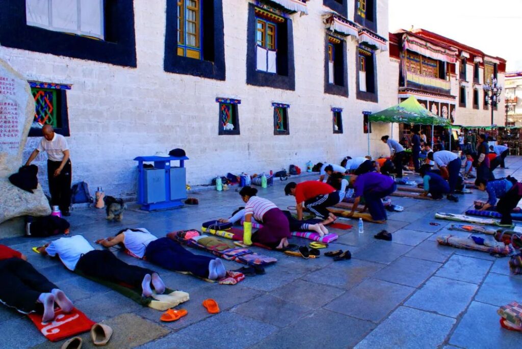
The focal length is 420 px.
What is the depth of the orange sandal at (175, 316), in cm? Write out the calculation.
Endpoints: (160, 316), (187, 313)
Actual size ~ 25.4 cm
Size in pixels = sqrt((187 - 160)**2 + (316 - 313)**2) = 27 px
Distance from the camera = focal length * actual size / size in pixels = 420 * 25.4 / 27 = 395.1 cm
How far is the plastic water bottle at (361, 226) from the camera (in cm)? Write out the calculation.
Endpoints: (360, 217), (361, 233)
Actual size ~ 28.3 cm
Size in pixels = sqrt((361 - 360)**2 + (233 - 217)**2) = 16 px
Distance from the camera = focal length * actual size / size in pixels = 420 * 28.3 / 16 = 742.9 cm
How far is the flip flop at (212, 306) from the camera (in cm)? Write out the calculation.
Endpoints: (203, 306), (218, 306)
Actual size ~ 15.7 cm
Size in pixels = 218 - 203 = 15 px
Distance from the camera = focal length * actual size / size in pixels = 420 * 15.7 / 15 = 439.6 cm
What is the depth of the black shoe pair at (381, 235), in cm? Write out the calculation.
Endpoints: (374, 235), (392, 238)
Actual size ~ 30.9 cm
Size in pixels = sqrt((392 - 374)**2 + (238 - 235)**2) = 18 px
Distance from the camera = focal length * actual size / size in pixels = 420 * 30.9 / 18 = 721.0 cm
